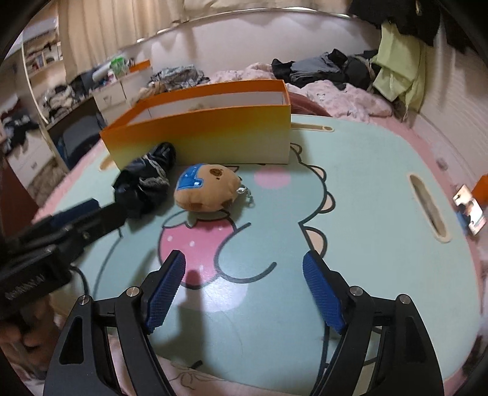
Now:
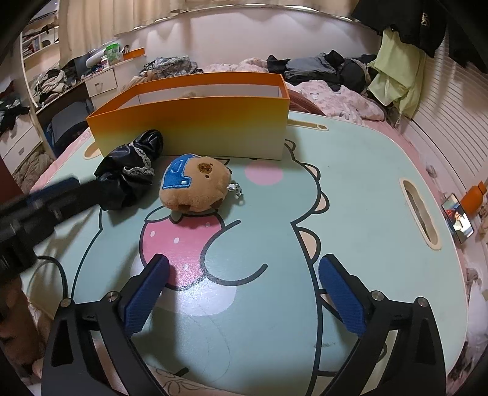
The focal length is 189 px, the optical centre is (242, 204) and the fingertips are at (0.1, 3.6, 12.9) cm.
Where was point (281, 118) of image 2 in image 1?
[285, 124]
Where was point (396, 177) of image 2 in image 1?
[403, 173]
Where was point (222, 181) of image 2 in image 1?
[232, 183]
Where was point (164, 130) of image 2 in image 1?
[175, 142]
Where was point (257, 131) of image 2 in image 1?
[263, 138]
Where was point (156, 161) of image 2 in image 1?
[170, 171]
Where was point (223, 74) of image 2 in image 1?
[228, 84]
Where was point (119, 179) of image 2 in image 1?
[136, 190]
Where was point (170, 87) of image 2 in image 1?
[179, 100]
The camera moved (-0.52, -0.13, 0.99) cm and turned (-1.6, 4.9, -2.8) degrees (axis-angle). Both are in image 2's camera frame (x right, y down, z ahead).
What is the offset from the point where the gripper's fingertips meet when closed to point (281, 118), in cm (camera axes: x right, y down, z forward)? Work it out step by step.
Same point in image 1: (285, 124)
Lens distortion: small
Without the rotation = (285, 124) rotated by (1.6, -4.9, 2.8) degrees = (273, 121)
Disparity in x = 273 - 281 = -8 px, too small to triangulate
Estimated depth ≈ 15.2 cm
Right of the camera ≈ 3.4 cm
Down from the camera ≈ -7.6 cm
Offset = (right, down, depth) - fingertips = (3.4, -7.6, 15.2) - (0.1, 3.6, 12.9) = (3.3, -11.2, 2.3) cm
Between the fingers? no
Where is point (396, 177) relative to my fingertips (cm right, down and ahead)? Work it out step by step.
Same point in image 1: (403, 173)
Lens distortion: too large to triangulate
Estimated depth ≈ 17.4 cm
Right of the camera ≈ 19.0 cm
Down from the camera ≈ -3.3 cm
Offset = (right, down, depth) - fingertips = (19.0, -3.3, 17.4) - (0.1, 3.6, 12.9) = (18.9, -6.9, 4.5) cm
Between the fingers? no
